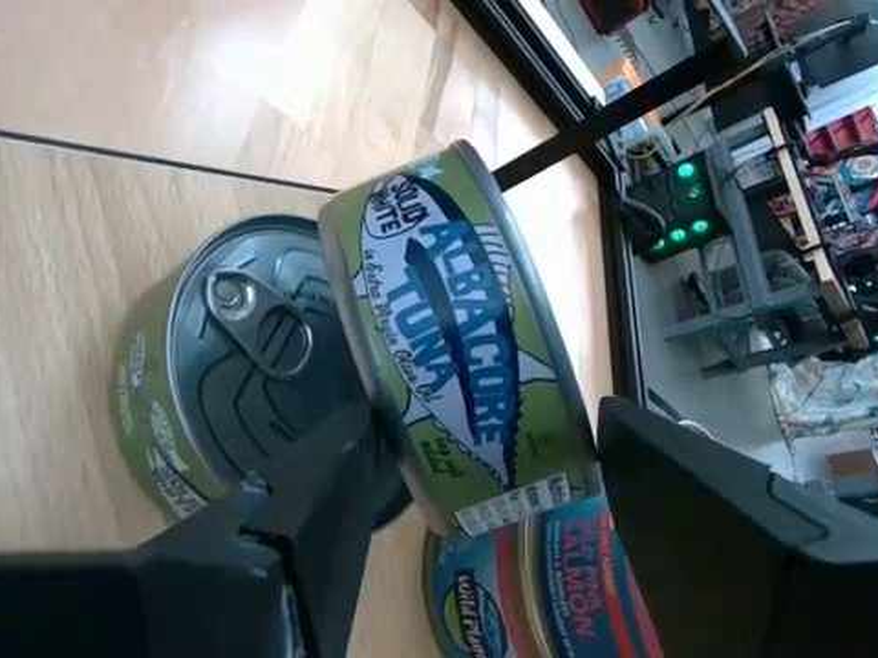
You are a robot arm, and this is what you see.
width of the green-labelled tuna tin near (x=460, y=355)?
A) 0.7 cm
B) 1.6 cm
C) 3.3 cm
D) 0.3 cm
C) 3.3 cm
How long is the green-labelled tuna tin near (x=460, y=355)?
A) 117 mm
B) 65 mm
B) 65 mm
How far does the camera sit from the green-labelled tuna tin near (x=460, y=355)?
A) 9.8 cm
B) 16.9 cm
A) 9.8 cm
